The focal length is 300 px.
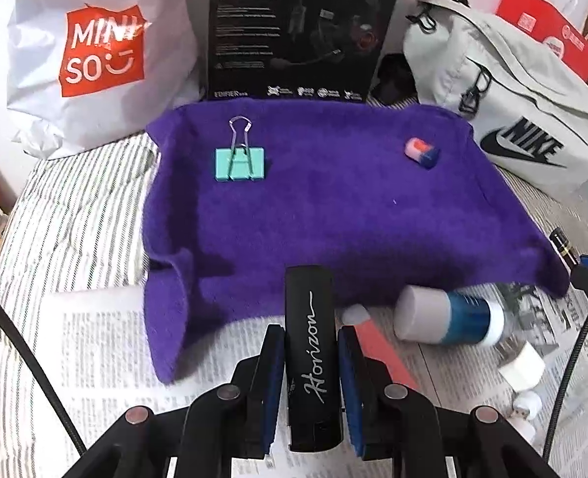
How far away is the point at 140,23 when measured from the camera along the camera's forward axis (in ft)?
0.584

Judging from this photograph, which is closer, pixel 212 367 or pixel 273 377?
pixel 273 377

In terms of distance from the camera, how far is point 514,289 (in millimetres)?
224

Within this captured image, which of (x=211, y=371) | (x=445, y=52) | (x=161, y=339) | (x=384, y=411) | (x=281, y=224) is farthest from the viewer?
(x=445, y=52)

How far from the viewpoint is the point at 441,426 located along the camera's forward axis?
0.061 metres

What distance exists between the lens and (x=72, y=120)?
9.02 inches

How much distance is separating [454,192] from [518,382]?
0.201 meters

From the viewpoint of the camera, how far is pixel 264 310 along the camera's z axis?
180 mm

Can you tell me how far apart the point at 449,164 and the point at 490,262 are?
0.167 metres

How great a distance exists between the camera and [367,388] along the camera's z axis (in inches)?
3.12

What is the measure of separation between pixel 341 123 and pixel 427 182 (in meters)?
0.111

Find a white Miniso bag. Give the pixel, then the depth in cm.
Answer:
(94, 49), 18.1 cm

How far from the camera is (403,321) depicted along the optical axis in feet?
0.582

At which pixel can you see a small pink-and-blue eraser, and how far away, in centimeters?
(422,151), 29.3 centimeters

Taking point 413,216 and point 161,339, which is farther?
point 413,216

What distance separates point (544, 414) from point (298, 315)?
0.229 meters

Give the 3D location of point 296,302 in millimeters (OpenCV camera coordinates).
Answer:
(1, 27, 124)

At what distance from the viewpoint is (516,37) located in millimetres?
239

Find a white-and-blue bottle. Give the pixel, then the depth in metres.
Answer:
[448, 317], 0.165 metres

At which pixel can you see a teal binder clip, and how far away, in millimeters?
(240, 162), 252 millimeters

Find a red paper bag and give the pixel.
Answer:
(556, 35)

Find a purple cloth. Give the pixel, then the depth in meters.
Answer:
[340, 211], 0.246 meters

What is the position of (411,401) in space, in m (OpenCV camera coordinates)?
(0.032, 0.044, 0.069)
